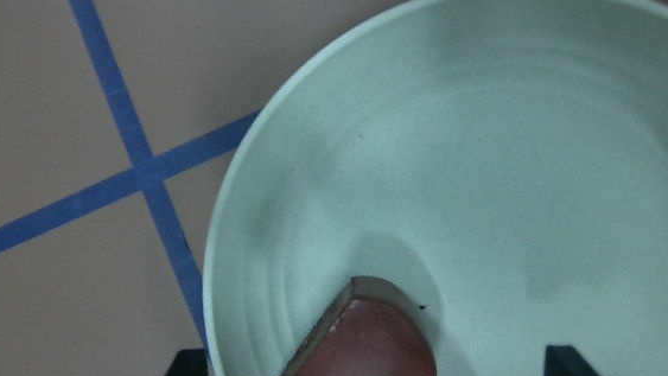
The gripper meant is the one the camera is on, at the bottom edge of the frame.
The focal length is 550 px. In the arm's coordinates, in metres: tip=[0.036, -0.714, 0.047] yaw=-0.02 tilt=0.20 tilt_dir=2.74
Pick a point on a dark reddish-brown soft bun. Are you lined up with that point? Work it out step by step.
Dark reddish-brown soft bun: pixel (356, 374)
Where the gripper would land: (373, 354)
Gap right in the picture ~ -0.005 m
Gap up in the picture ~ -0.006 m
Picture right, in the arm's axes = (cos(yaw), sin(yaw)) = (cos(-0.02), sin(-0.02)) = (1.000, -0.020)
Picture up, in the arm's axes = (-sin(yaw), cos(yaw)) = (0.020, 1.000)
Move = gap right * picture right + gap up * picture up = -0.005 * (1.000, -0.020) + (-0.006) * (0.020, 1.000) = (-0.005, -0.006) m
Target = tip + move = (0.036, -0.714) + (-0.005, -0.006) = (0.031, -0.720) m
Distance to move = sqrt((-0.005)**2 + (-0.006)**2) = 0.008 m
Lined up (within 0.02 m)? 0.008 < 0.02, so yes
